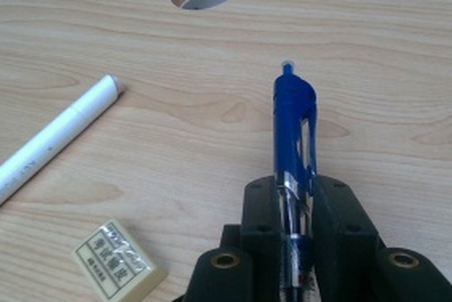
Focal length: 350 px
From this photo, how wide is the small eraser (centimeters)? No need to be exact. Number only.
2

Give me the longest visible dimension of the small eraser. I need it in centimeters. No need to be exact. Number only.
3

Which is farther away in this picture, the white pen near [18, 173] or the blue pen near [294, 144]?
white pen

